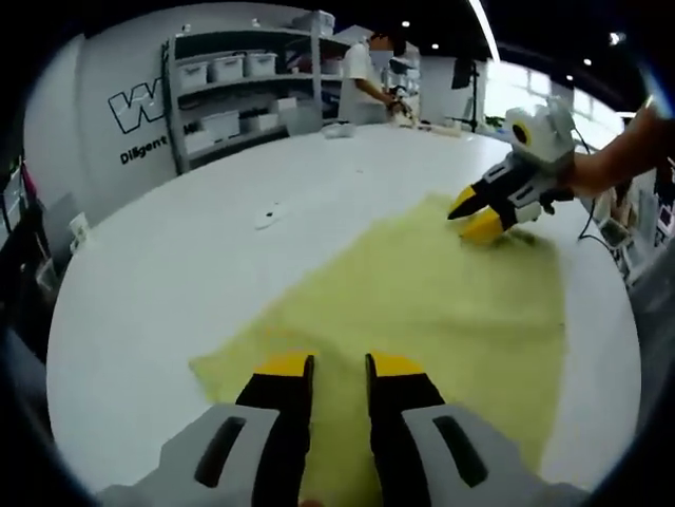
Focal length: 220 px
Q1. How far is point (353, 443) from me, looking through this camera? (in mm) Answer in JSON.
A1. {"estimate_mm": 88}

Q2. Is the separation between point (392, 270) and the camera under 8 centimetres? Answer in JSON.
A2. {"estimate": false}

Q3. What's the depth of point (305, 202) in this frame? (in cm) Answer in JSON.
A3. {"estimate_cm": 33.0}

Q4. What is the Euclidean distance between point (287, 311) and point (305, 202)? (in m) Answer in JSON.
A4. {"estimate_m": 0.204}

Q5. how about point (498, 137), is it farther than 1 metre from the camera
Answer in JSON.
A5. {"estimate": true}

